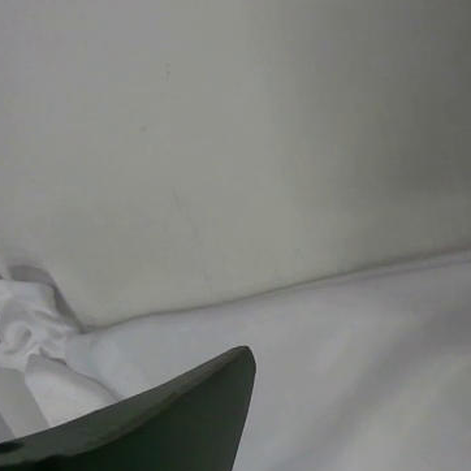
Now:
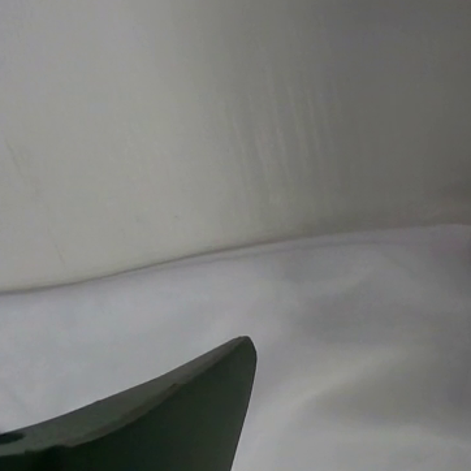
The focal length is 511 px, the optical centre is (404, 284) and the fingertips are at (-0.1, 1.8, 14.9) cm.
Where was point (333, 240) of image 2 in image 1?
[429, 262]
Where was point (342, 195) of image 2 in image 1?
[437, 220]
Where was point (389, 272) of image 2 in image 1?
out of view
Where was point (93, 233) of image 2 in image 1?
[230, 262]
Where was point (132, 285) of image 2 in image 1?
[259, 307]
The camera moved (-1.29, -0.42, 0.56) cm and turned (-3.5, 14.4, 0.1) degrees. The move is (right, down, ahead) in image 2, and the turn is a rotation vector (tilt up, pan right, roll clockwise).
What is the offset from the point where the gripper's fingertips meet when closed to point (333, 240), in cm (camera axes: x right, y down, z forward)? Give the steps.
Same point in image 1: (429, 262)
Lens distortion: small
With the camera's turn undone = (429, 262) rotated by (3.5, -14.4, -0.1) degrees = (299, 230)
Disparity in x = 299 - 333 = -34 px
Pixels from centre = 299 - 404 = -105 px
Depth = (focal length * move right - pixels from centre * move ahead) / disparity = (511 * (-1.29) - (-105) * 0.56) / (-34) = (-659.19 - (-58.8)) / (-34) = -600.39 / (-34) = 17.7 cm
Right of the camera = (x - centre x) * depth / focal length = (333 - 404) * 17.7 / 511 = -2.5 cm
Down from the camera = (y - centre y) * depth / focal length = (240 - 284) * 17.7 / 511 = -1.5 cm
From the fingertips = (right, down, depth) - fingertips = (-2.5, -1.5, 17.7) - (-0.1, 1.8, 14.9) = (-2.4, -3.3, 2.8) cm
Between the fingers? no
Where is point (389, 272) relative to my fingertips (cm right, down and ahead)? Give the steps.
Same point in image 1: out of view, so can't triangulate
Estimated depth ~ 16.7 cm
Right of the camera = (x - centre x) * depth / focal length = (389 - 404) * 16.7 / 511 = -0.5 cm
Down from the camera = (y - centre y) * depth / focal length = (272 - 284) * 16.7 / 511 = -0.4 cm
From the fingertips = (right, down, depth) - fingertips = (-0.5, -0.4, 16.7) - (-0.1, 1.8, 14.9) = (-0.4, -2.2, 1.8) cm
Between the fingers? no
